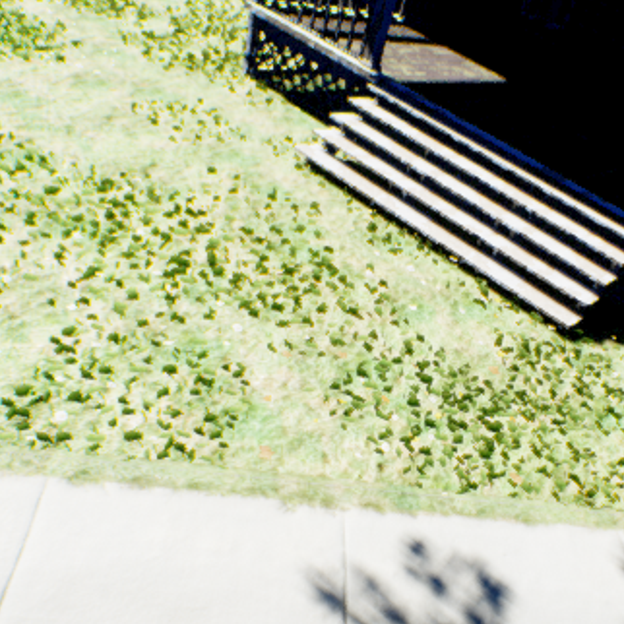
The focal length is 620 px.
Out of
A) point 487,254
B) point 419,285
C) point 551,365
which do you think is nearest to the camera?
point 551,365

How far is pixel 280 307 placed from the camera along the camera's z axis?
19.7ft

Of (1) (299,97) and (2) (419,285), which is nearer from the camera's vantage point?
(2) (419,285)

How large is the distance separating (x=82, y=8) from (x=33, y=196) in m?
6.71

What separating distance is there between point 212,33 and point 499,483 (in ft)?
36.0

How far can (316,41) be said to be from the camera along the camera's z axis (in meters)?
10.1

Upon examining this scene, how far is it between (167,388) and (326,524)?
162 cm

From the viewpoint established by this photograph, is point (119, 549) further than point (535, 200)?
No

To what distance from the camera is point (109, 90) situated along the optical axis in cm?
946

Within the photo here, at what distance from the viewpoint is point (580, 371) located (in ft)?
20.4

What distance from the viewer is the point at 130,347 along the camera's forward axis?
5.18m

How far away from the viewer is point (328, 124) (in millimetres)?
10594

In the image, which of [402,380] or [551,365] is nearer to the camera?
[402,380]

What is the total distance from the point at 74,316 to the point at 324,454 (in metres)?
2.30

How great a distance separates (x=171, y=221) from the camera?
6.95m

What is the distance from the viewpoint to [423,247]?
769 centimetres

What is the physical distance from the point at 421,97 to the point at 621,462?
6.09 meters

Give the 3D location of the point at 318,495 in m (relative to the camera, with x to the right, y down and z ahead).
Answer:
(0.06, 1.26, 4.17)

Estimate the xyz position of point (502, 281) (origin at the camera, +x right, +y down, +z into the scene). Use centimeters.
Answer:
(228, -35, 718)

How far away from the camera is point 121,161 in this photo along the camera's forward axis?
7.79 m

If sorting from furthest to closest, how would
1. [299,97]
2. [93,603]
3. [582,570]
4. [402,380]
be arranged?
[299,97] > [402,380] > [582,570] > [93,603]

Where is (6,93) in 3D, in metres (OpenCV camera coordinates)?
(-3.46, -2.47, 8.53)

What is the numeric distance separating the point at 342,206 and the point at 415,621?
5.71 metres
